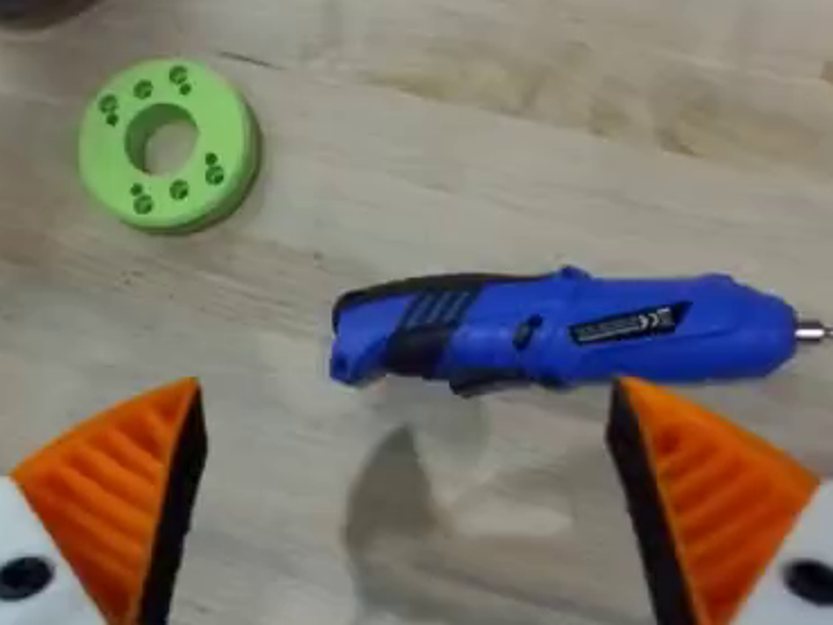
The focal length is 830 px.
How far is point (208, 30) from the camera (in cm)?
43.9
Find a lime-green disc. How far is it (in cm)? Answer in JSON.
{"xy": [163, 93], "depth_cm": 41.4}
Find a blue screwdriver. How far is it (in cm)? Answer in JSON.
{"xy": [563, 330], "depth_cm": 35.4}
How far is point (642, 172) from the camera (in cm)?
40.2
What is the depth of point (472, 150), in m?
0.413
